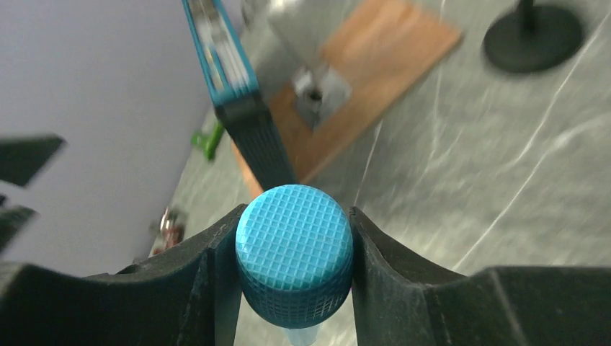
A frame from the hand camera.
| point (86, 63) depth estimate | 634 millimeters |
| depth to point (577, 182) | 335 millimeters |
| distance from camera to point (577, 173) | 338 millimeters |
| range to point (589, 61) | 367 millimeters |
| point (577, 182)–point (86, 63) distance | 840 millimeters |
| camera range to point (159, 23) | 726 millimeters |
